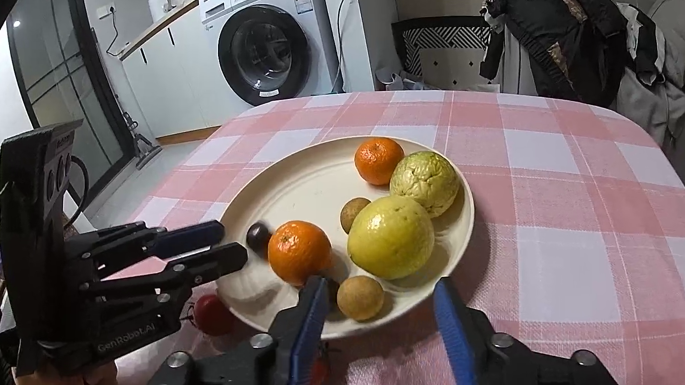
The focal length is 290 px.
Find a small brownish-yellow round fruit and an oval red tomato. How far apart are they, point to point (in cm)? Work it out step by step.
Small brownish-yellow round fruit: at (360, 293), depth ≈ 15.0 cm
Oval red tomato: at (212, 317), depth ≈ 15.5 cm
Difference across the image ≈ 9.9 cm
Depth difference = 15.5 - 15.0 = 0.5 cm
Total distance = √(difference across the image² + depth difference²) = √(9.9² + 0.5²) = 9.9 cm
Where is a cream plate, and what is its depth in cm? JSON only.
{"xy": [310, 184], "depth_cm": 26.7}
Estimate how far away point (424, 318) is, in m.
0.16
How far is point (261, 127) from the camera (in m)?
0.41
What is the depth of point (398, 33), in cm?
125.1
